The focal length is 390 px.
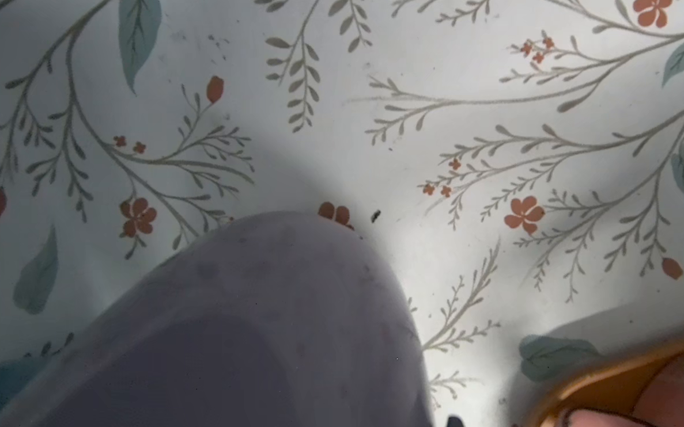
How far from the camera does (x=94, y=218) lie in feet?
0.541

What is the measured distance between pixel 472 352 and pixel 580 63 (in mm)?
113

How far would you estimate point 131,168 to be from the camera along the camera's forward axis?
0.162m

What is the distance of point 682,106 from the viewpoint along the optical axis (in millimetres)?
128

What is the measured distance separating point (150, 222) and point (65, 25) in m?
0.071

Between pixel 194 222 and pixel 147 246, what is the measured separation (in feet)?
0.061

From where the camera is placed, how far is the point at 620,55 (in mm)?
131

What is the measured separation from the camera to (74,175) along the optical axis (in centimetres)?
16.5

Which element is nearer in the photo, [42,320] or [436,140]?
[436,140]

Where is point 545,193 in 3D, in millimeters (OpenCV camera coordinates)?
(79, -8, 138)

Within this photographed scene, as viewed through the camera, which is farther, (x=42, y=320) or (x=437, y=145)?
(x=42, y=320)

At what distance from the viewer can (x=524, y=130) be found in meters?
0.138

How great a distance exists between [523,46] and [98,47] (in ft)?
0.508

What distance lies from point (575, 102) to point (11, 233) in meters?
0.214

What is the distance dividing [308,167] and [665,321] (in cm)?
15.3

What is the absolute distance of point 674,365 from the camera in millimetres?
126

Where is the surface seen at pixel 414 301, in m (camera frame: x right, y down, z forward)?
(0.029, 0.032, 0.148)

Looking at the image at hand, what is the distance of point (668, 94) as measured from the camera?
5.05 inches

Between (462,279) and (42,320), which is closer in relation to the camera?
(462,279)

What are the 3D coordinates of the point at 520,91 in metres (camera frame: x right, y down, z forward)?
(0.068, -0.044, 0.138)

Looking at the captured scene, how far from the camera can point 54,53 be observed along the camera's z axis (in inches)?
6.46
